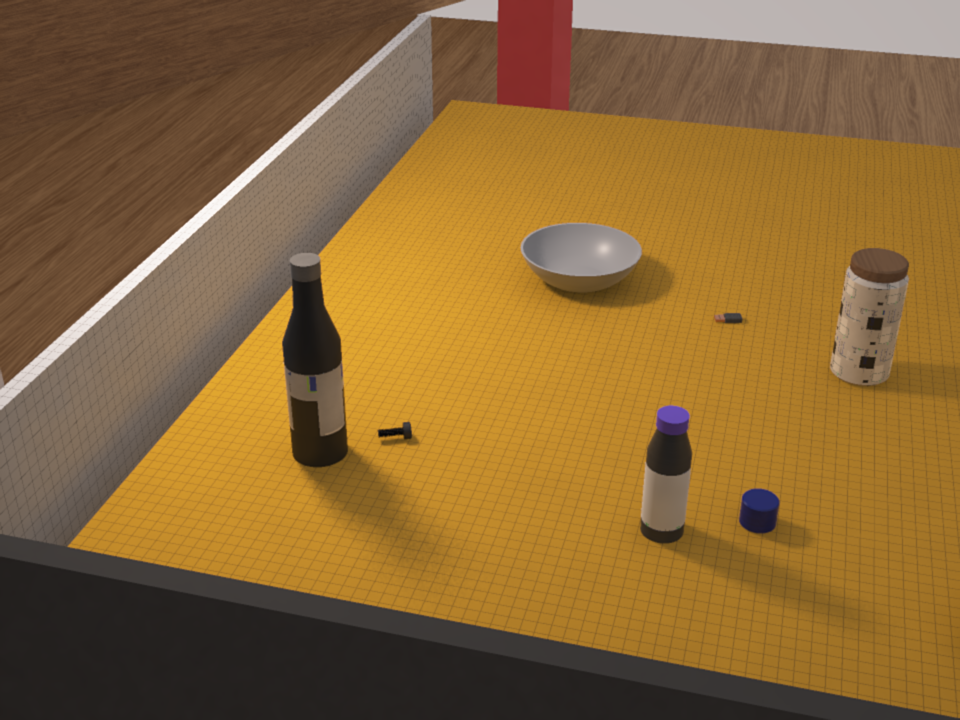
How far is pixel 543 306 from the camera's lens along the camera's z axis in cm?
162.3

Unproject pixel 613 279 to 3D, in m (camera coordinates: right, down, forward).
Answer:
(0.174, -0.105, 1.616)

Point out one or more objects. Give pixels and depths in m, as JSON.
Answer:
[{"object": "cylinder", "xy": [759, 511], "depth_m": 1.211}, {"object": "bottle", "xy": [313, 371], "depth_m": 1.257}]

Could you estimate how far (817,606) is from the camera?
1.14 meters

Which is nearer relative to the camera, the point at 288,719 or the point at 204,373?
the point at 288,719

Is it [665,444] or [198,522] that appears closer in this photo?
[665,444]

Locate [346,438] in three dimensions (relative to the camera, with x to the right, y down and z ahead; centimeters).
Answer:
(-14.3, 8.4, 133.2)

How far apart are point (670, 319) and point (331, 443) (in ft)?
1.68

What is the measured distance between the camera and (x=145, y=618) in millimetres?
796

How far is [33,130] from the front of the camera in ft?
14.91

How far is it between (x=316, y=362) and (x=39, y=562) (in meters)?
0.49

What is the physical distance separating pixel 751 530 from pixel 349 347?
1.832ft

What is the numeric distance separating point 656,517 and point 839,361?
1.275ft

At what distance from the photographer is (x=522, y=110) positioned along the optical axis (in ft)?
7.40

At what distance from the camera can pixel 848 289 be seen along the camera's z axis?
55.62 inches

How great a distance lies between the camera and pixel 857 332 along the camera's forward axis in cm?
142.1

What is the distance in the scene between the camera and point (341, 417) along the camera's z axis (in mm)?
1307

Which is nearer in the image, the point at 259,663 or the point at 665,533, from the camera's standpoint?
the point at 259,663
